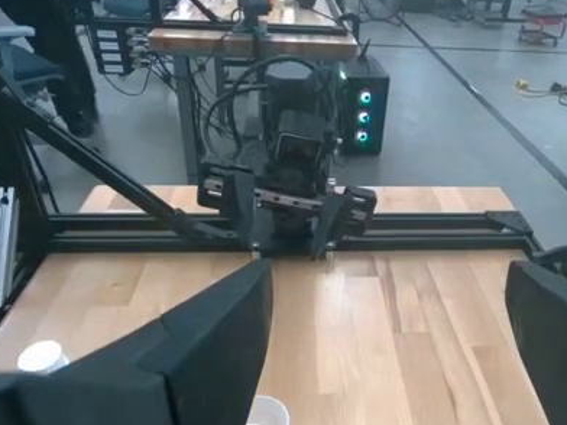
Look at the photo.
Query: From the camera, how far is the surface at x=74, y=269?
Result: The range from the camera to the surface at x=74, y=269 is 2.3 ft.
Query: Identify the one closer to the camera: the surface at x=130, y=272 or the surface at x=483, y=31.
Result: Between the surface at x=130, y=272 and the surface at x=483, y=31, the lens is nearest to the surface at x=130, y=272.
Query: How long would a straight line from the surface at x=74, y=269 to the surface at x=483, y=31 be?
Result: The estimated distance from the surface at x=483, y=31 to the surface at x=74, y=269 is 19.0 ft.
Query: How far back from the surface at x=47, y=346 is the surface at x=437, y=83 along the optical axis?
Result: The surface at x=437, y=83 is farther from the camera than the surface at x=47, y=346 by 11.7 ft.
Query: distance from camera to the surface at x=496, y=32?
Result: The image puts the surface at x=496, y=32 at a depth of 17.2 ft.
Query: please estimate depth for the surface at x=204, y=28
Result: The distance from the camera to the surface at x=204, y=28 comes out to 6.3 ft.
